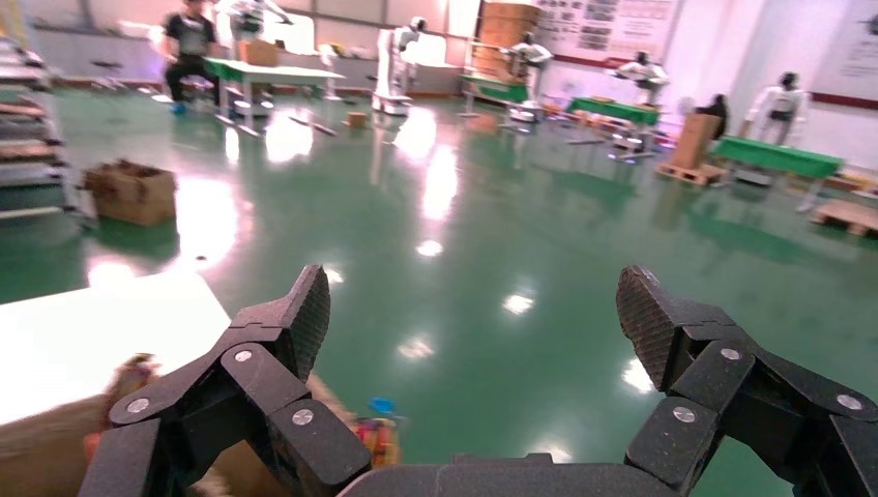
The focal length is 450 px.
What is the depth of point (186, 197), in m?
3.104
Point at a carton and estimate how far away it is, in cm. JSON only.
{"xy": [133, 188], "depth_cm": 254.0}
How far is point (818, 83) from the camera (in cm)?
665.8
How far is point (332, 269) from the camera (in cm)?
252.8
